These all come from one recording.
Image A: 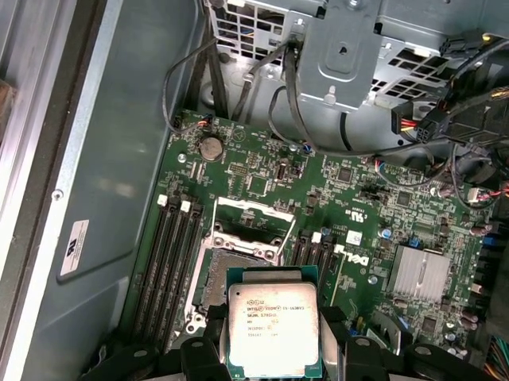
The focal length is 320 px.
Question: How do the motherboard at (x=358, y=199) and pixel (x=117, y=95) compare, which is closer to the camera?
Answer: pixel (x=117, y=95)

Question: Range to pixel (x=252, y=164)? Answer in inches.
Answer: about 11.2 inches

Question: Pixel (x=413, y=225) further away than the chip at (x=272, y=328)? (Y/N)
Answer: Y

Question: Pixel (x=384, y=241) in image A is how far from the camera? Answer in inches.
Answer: about 11.1 inches

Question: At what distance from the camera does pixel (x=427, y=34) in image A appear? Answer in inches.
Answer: about 8.1 inches

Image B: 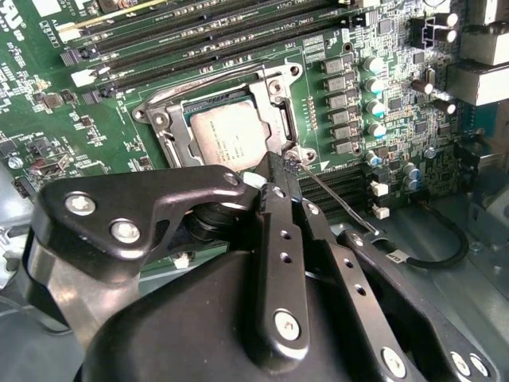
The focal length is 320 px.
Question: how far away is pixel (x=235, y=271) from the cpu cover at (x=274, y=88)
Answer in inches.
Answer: about 5.0 inches

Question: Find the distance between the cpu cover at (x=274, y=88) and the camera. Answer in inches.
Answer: about 7.1 inches

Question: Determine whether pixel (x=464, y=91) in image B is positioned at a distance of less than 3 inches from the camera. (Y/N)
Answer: N

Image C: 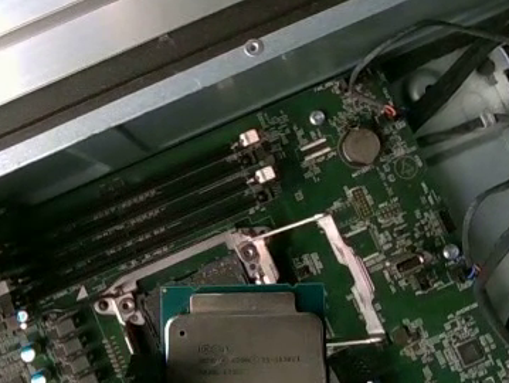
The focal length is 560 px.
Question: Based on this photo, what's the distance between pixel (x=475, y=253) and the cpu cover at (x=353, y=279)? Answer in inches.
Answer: about 2.9 inches

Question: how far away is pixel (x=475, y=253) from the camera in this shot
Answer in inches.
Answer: about 12.7 inches

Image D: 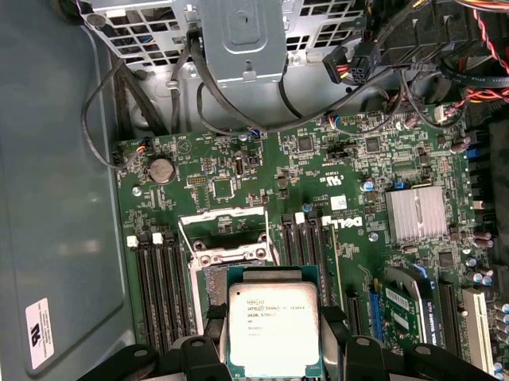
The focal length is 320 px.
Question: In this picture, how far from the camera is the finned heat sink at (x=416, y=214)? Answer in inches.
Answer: about 10.2 inches

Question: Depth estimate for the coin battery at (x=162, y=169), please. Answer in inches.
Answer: about 10.3 inches

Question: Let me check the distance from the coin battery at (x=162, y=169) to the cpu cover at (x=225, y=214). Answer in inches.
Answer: about 2.5 inches

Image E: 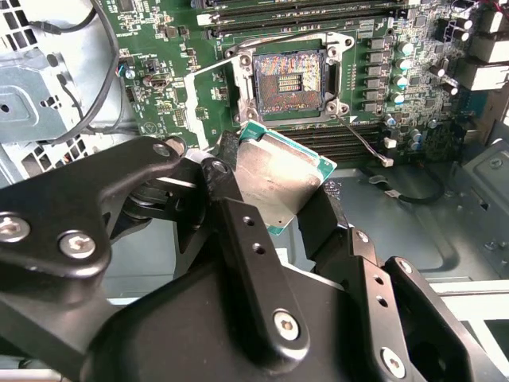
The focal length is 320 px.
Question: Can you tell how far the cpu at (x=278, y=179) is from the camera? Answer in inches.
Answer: about 5.7 inches

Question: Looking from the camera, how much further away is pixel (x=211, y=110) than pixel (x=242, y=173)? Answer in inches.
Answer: about 5.6 inches

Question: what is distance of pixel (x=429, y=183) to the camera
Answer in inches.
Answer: about 11.2 inches

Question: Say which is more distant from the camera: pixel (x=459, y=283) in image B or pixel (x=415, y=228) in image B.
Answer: pixel (x=415, y=228) in image B

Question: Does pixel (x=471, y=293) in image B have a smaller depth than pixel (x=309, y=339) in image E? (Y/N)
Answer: N

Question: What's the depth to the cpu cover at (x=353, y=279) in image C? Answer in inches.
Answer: about 12.1 inches

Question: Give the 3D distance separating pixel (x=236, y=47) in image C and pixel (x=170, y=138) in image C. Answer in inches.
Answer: about 5.4 inches

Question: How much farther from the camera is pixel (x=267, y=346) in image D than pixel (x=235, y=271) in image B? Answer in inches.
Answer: 2.4 inches

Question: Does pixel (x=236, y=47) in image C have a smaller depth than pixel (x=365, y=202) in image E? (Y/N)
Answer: Y

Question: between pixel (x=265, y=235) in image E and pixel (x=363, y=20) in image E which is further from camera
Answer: pixel (x=363, y=20) in image E

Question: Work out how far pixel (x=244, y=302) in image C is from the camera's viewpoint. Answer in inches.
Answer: about 6.3 inches

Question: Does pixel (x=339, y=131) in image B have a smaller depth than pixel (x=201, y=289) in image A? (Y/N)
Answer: Y

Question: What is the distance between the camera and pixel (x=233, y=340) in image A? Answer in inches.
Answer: about 5.7 inches

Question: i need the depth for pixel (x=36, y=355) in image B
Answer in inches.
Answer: about 8.2 inches

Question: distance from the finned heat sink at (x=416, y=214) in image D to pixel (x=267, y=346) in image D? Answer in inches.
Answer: about 7.1 inches

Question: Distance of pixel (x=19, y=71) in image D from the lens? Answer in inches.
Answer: about 6.5 inches

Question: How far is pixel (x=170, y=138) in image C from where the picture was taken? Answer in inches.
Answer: about 11.4 inches

